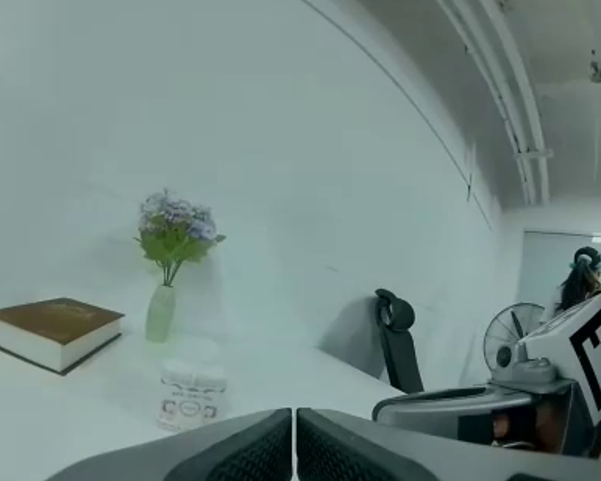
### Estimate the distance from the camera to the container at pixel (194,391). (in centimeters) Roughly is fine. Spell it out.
Twenty centimetres

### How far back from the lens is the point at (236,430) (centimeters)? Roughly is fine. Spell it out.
Seven centimetres

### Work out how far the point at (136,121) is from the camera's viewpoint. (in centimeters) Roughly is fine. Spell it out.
Fifty-six centimetres

